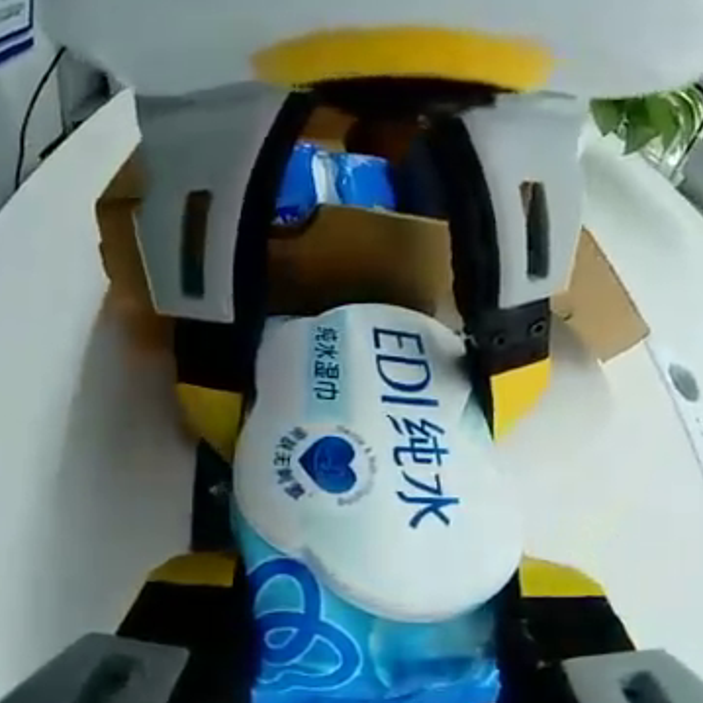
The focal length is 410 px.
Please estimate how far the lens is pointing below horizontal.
~50 degrees
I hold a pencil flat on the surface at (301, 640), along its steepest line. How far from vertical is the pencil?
~75 degrees
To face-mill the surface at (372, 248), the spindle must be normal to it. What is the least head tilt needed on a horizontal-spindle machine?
~4 degrees
